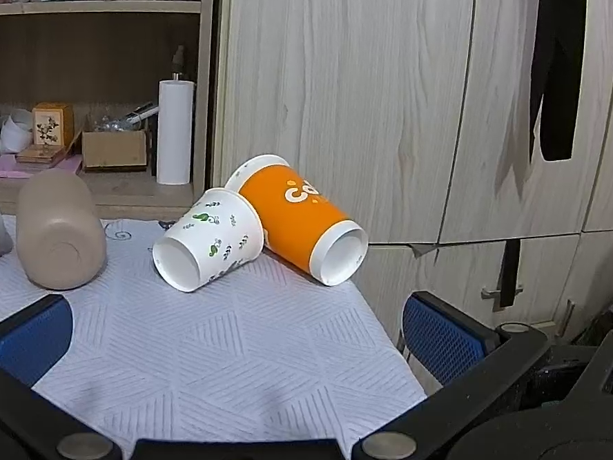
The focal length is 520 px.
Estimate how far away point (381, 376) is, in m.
0.327
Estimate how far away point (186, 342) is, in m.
0.358
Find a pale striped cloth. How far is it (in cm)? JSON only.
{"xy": [187, 346], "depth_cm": 35.4}
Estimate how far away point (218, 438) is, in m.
0.270
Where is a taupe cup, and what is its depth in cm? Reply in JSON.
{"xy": [59, 232], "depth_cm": 38.2}
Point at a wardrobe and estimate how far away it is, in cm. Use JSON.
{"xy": [449, 49], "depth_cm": 72.5}
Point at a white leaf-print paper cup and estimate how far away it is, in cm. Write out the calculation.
Location: (209, 249)
Opposite edges: (169, 285), (251, 206)
Size in pixels = sqrt((251 - 169)^2 + (285 - 206)^2) = 114 px
Real size ≈ 9.8 cm
Depth = focal length * real size / size in pixels = 520 * 9.8 / 114 = 44.7 cm
